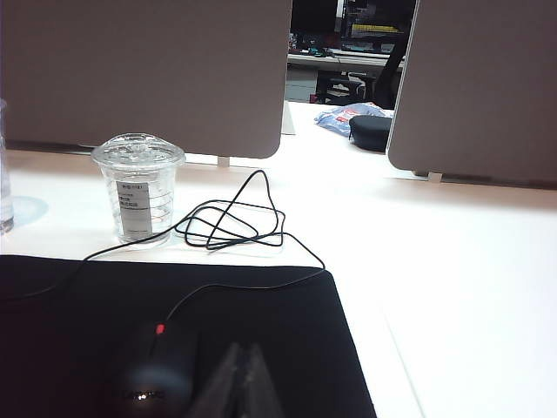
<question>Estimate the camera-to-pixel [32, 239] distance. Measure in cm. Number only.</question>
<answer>45.2</answer>
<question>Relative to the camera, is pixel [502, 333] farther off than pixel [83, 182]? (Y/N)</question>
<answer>N</answer>
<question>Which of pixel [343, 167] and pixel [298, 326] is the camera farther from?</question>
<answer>pixel [343, 167]</answer>
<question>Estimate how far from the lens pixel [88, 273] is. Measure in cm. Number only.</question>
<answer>39.2</answer>
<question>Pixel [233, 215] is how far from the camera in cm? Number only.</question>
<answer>55.4</answer>
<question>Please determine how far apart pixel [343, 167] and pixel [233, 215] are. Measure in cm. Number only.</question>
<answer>31.7</answer>
